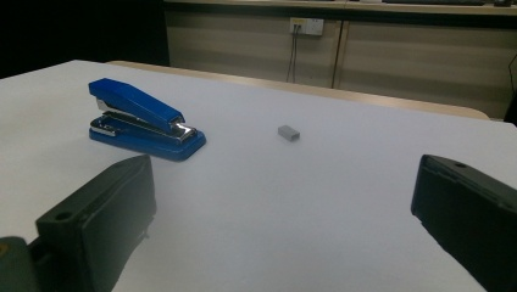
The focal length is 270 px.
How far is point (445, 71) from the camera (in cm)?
127.1
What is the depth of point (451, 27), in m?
1.187
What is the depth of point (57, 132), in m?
0.310
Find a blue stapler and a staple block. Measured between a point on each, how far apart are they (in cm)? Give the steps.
Blue stapler: pixel (140, 125), depth: about 27.7 cm
Staple block: pixel (288, 132), depth: about 29.8 cm
Offset across the image: about 15.7 cm
Depth offset = 29.8 - 27.7 = 2.1 cm
Total distance = sqrt(offset across the image^2 + depth offset^2) = sqrt(15.7^2 + 2.1^2) = 15.8 cm
